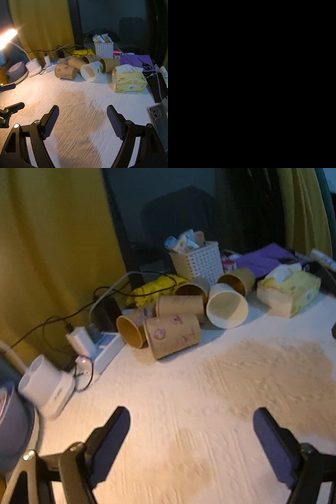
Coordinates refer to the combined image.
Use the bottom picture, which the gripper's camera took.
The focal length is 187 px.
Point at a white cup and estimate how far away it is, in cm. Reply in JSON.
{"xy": [226, 305], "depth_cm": 32.0}
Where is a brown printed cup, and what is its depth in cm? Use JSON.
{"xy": [173, 337], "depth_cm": 28.6}
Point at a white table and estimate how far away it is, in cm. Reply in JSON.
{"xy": [192, 396], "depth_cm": 25.3}
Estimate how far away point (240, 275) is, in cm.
34.8
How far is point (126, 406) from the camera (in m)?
0.266
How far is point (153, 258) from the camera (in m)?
0.527
